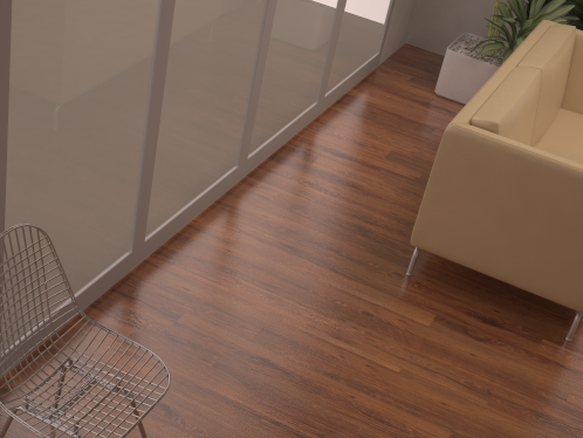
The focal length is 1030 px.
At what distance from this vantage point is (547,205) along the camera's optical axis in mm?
4534

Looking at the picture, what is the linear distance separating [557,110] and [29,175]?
330cm

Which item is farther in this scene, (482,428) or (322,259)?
(322,259)

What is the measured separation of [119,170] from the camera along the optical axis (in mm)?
4103

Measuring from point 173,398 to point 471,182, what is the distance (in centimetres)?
167

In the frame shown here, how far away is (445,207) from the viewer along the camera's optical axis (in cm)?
474

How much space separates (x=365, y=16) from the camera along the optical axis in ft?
21.0

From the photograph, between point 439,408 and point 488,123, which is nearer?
point 439,408

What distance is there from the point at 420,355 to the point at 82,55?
194 cm

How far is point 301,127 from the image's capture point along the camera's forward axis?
6036mm

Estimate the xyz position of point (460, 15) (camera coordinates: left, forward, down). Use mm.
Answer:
(-1155, 7343, -1387)

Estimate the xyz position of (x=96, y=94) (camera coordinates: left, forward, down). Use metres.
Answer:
(0.70, 3.71, -0.45)

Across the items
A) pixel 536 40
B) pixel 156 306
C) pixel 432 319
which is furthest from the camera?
pixel 536 40

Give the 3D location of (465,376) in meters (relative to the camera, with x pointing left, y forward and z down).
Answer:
(-0.73, 4.39, 0.67)

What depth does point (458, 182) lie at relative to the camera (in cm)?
467

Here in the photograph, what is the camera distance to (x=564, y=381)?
450 cm

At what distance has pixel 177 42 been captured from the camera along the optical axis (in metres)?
4.17

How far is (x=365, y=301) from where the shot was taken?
472 centimetres

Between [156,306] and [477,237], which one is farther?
[477,237]

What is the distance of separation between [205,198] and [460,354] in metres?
1.45

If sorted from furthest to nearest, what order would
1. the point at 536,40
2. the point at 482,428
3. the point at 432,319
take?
the point at 536,40 > the point at 432,319 > the point at 482,428

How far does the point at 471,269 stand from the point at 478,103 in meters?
0.83

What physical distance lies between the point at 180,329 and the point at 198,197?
898 millimetres
